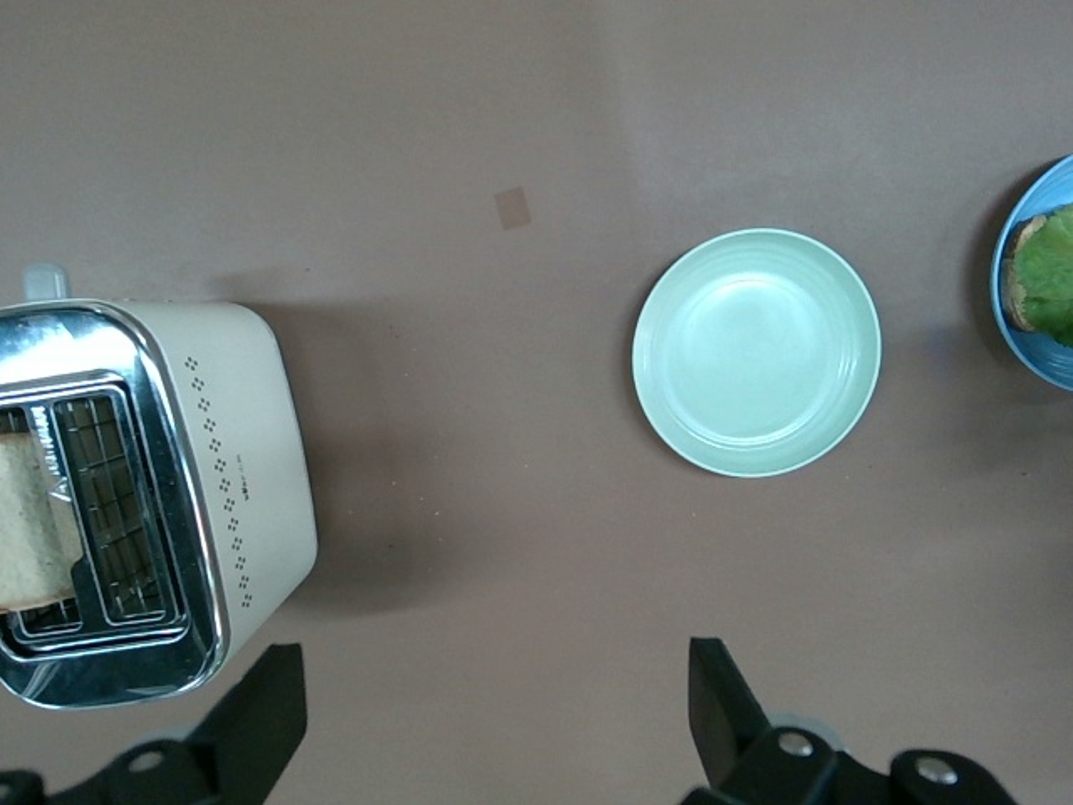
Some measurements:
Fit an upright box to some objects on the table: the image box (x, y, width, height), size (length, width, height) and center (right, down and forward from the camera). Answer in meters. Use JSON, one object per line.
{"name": "light green plate", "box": [632, 230, 250, 246], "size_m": [0.196, 0.194, 0.016], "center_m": [0.179, -0.039, 0.533]}

